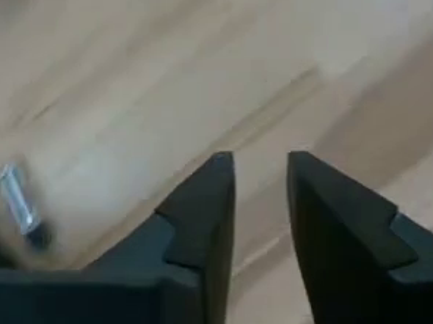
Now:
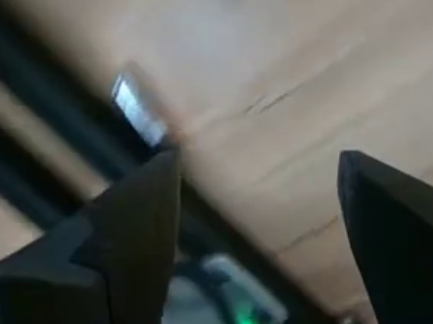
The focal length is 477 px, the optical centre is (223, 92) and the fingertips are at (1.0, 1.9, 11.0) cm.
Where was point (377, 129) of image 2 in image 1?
[123, 140]
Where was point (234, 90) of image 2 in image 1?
[2, 103]
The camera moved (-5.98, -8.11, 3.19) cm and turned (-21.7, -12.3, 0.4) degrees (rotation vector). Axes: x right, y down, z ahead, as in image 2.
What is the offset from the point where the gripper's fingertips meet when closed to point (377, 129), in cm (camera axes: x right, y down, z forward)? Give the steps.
Same point in image 1: (123, 140)
Lens distortion: small
Without the rotation = (123, 140) rotated by (21.7, 12.3, -0.4) degrees = (226, -44)
Parallax in y = -44 − 129 = -173 px
Pixels from centre = -44 − 92 = -136 px
Depth = (focal length × move down − pixels from centre × move ahead) ÷ parallax = (477 × (-8.11) − (-136) × 3.19) ÷ (-173) = (-3868.47 − (-433.84)) ÷ (-173) = -3434.63 ÷ (-173) = 19.9 cm
Right of the camera = (x − centre x) × depth ÷ focal length = (377 − 223) × 19.9 ÷ 477 = 6.4 cm
Down from the camera = (y − centre y) × depth ÷ focal length = (129 − 92) × 19.9 ÷ 477 = 1.5 cm
Offset = (right, down, depth) − fingertips = (6.4, 1.5, 19.9) − (1.0, 1.9, 11.0) = (5.4, -0.4, 8.9) cm
Between the fingers? no
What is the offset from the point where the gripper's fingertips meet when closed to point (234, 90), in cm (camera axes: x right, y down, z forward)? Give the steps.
Same point in image 1: (2, 103)
Lens distortion: small
Without the rotation = (2, 103) rotated by (21.7, 12.3, -0.4) degrees = (108, -78)
Parallax in y = -78 − 90 = -168 px
Pixels from centre = -78 − 92 = -170 px
Depth = (focal length × move down − pixels from centre × move ahead) ÷ parallax = (477 × (-8.11) − (-170) × 3.19) ÷ (-168) = (-3868.47 − (-542.3)) ÷ (-168) = -3326.17 ÷ (-168) = 19.8 cm
Right of the camera = (x − centre x) × depth ÷ focal length = (234 − 223) × 19.8 ÷ 477 = 0.5 cm
Down from the camera = (y − centre y) × depth ÷ focal length = (90 − 92) × 19.8 ÷ 477 = -0.1 cm
Offset = (right, down, depth) − fingertips = (0.5, -0.1, 19.8) − (1.0, 1.9, 11.0) = (-0.5, -2.0, 8.8) cm
Between the fingers? no
